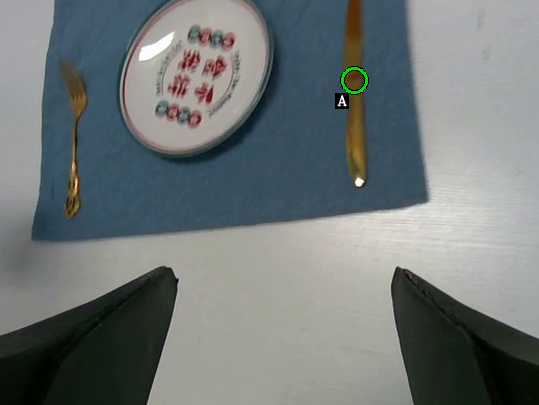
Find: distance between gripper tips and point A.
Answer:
approx 30 centimeters
